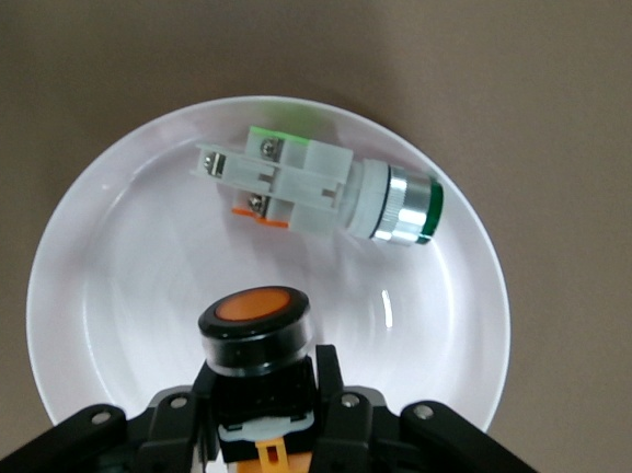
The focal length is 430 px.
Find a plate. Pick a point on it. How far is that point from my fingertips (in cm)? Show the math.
Where the fingertips would meet: pixel (273, 366), depth ≈ 16.4 cm
Plate: pixel (144, 243), depth ≈ 17.2 cm
Forward = object depth - fingertip depth = 17.2 - 16.4 = 0.8 cm
Right of the fingertips ≈ -5.3 cm
Down from the fingertips ≈ -4.7 cm
Distance = √(forward² + right² + down²) = √(0.8² + (-5.3)² + (-4.7)²) = 7.1 cm
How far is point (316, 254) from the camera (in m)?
0.17
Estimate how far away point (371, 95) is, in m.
0.16
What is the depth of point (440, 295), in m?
0.17
